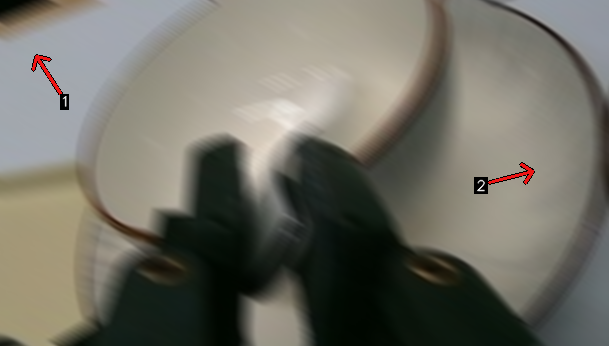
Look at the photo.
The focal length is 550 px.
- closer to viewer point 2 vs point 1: point 2
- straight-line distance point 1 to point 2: 415 mm
